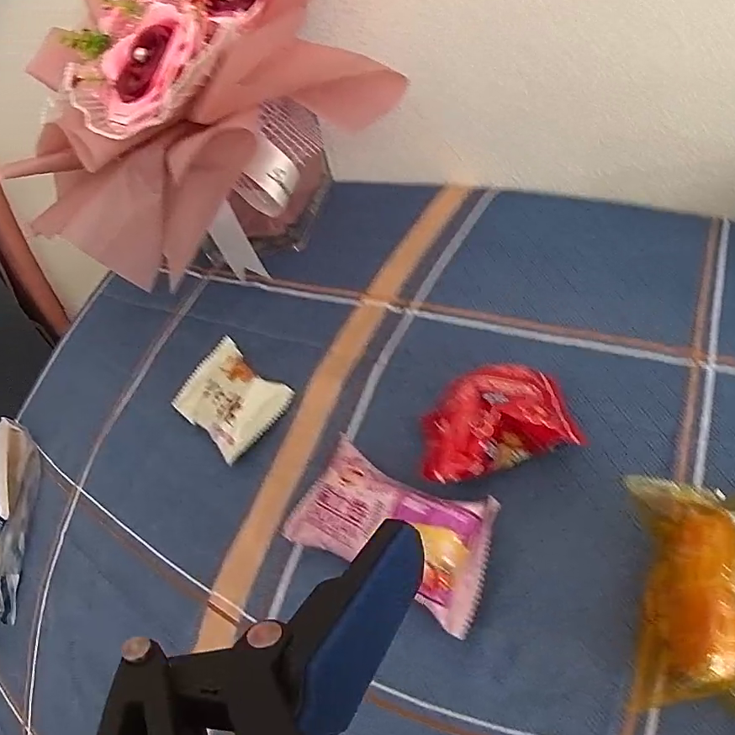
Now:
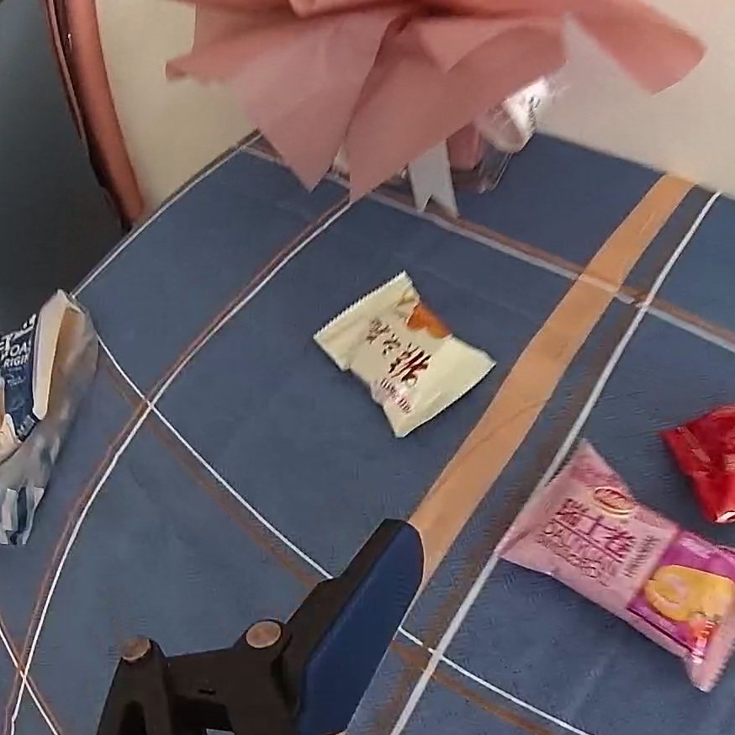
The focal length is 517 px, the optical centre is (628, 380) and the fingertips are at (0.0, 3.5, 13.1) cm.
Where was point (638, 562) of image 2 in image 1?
[371, 524]
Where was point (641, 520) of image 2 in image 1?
[371, 489]
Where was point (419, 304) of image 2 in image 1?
[238, 359]
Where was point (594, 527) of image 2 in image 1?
[340, 502]
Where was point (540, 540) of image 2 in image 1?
[310, 521]
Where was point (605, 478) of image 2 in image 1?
[348, 461]
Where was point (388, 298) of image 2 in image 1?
[218, 360]
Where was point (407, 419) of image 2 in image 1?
[233, 450]
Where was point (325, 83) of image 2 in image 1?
[132, 210]
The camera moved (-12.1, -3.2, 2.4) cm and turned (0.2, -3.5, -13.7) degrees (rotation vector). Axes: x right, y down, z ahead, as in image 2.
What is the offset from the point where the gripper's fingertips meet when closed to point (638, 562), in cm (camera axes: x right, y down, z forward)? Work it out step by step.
Match in image 1: (371, 524)
Lens distortion: too large to triangulate
Estimated depth ≈ 19.2 cm
Right of the camera ≈ 0.4 cm
Down from the camera ≈ 7.1 cm
From the fingertips = (right, down, depth) − fingertips = (0.4, 7.1, 19.2) − (0.0, 3.5, 13.1) = (0.4, 3.6, 6.1) cm
Between the fingers? no
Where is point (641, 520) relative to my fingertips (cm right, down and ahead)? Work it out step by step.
Match in image 1: (371, 489)
Lens distortion: too large to triangulate
Estimated depth ≈ 20.0 cm
Right of the camera ≈ 0.5 cm
Down from the camera ≈ 5.6 cm
From the fingertips = (right, down, depth) − fingertips = (0.5, 5.6, 20.0) − (0.0, 3.5, 13.1) = (0.5, 2.1, 6.9) cm
Between the fingers? no
